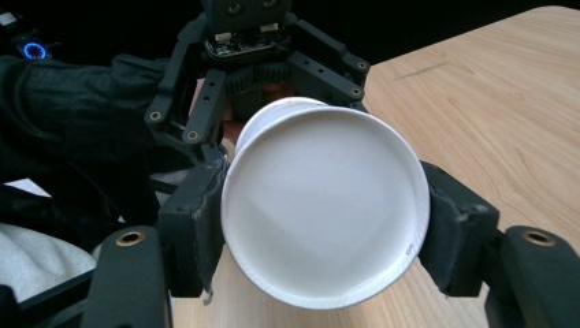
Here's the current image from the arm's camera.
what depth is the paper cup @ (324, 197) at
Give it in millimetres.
81 mm
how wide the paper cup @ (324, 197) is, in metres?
0.054 m
